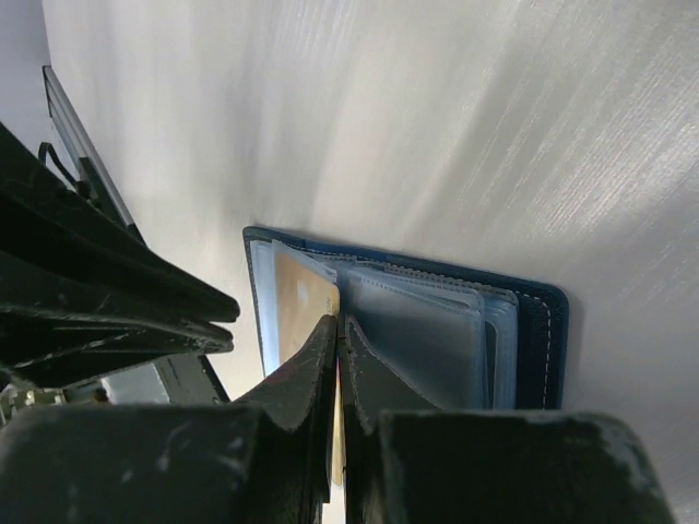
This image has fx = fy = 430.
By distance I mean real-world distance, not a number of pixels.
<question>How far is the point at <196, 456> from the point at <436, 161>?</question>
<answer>About 10.2 centimeters apart.</answer>
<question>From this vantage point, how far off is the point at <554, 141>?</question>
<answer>Around 9.1 centimeters.</answer>
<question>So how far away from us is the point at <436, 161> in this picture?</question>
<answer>Approximately 11.7 centimeters.</answer>
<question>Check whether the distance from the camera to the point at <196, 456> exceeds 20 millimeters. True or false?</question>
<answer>true</answer>
